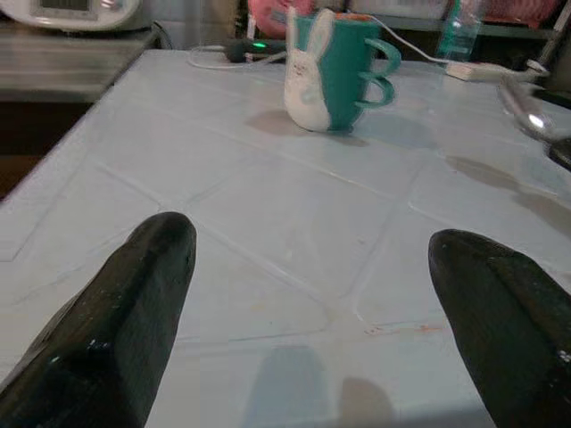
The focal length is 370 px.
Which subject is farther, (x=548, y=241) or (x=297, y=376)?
(x=548, y=241)

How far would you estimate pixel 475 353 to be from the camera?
0.254ft

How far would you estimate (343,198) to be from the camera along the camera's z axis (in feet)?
0.812

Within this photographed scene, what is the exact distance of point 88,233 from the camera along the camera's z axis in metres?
0.195

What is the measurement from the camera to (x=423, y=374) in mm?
134

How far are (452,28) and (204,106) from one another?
63.8 centimetres

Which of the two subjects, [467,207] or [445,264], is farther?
[467,207]

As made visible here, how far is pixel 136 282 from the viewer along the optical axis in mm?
66

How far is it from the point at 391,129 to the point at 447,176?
0.110 m

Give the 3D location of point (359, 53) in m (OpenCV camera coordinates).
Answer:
(0.061, -0.132, 0.303)

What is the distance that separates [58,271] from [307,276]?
0.382 feet

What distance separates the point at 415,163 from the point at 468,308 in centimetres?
24.8

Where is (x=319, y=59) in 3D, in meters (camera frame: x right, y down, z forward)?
(0.027, -0.129, 0.306)

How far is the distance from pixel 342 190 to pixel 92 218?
16.0 centimetres

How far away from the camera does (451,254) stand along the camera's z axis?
9.1cm

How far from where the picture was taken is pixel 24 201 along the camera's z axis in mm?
219

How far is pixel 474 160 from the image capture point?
32.8 cm

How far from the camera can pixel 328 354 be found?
140mm

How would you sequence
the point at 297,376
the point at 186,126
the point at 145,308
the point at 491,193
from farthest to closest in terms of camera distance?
the point at 186,126
the point at 491,193
the point at 297,376
the point at 145,308

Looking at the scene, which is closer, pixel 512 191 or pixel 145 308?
pixel 145 308

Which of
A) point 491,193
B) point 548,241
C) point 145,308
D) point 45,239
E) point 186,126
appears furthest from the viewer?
point 186,126

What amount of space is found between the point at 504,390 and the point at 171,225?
7.9cm

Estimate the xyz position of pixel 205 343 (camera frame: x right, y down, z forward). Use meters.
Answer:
(-0.032, 0.051, 0.140)
